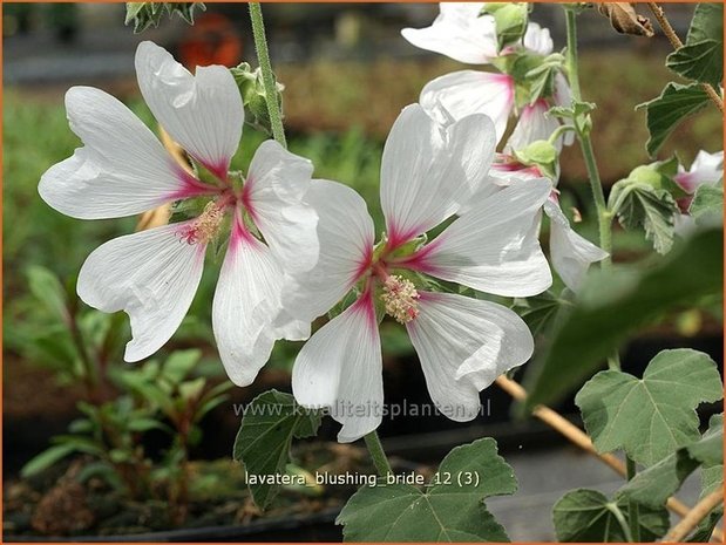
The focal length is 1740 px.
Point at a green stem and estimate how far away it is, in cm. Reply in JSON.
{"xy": [589, 155], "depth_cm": 42.2}
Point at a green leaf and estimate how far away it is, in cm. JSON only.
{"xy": [435, 504], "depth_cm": 36.4}
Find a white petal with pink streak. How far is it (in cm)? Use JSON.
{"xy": [344, 372], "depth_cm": 35.7}
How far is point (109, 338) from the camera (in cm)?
62.7
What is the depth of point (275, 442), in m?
0.385
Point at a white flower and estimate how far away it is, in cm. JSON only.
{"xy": [182, 246], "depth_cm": 38.0}
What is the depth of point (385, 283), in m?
0.373
